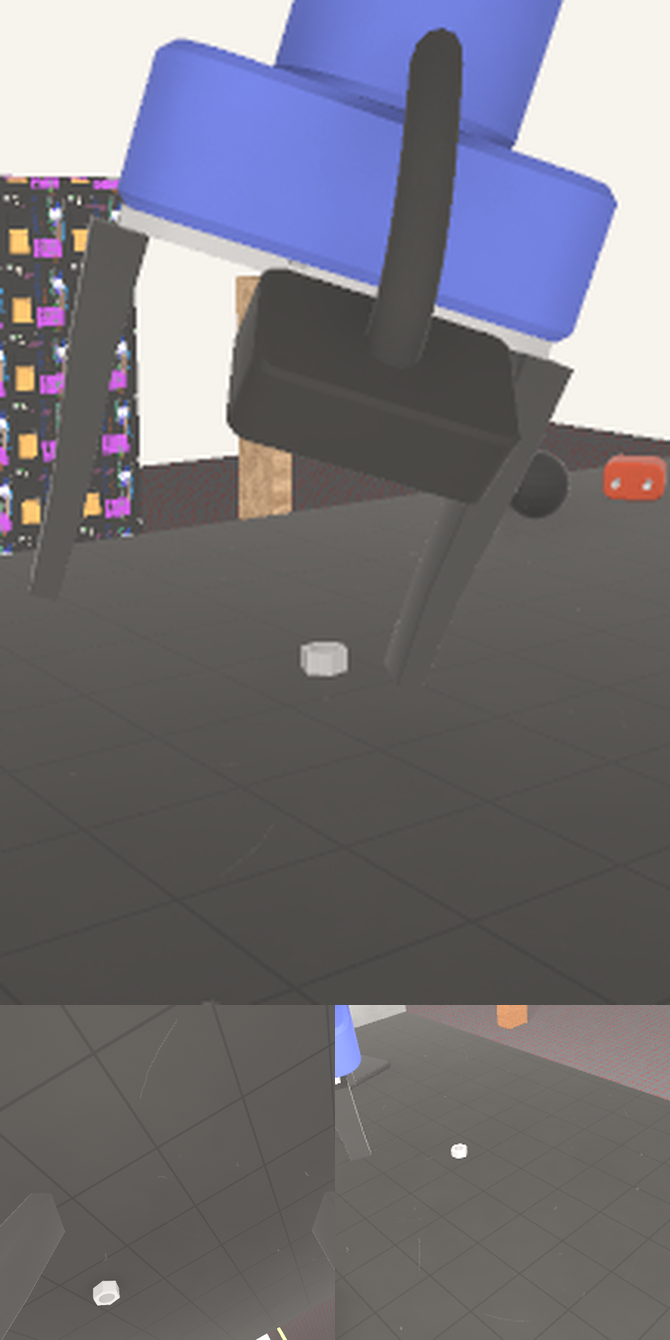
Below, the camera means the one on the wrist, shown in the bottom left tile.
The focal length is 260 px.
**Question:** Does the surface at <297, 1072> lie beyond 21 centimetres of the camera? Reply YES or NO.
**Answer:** NO

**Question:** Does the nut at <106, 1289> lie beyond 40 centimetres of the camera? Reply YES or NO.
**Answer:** NO

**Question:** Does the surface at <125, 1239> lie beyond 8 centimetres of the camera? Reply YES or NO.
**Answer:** YES

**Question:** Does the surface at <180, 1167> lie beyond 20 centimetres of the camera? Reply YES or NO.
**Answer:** NO

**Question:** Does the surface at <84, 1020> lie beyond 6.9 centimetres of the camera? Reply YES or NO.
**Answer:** YES

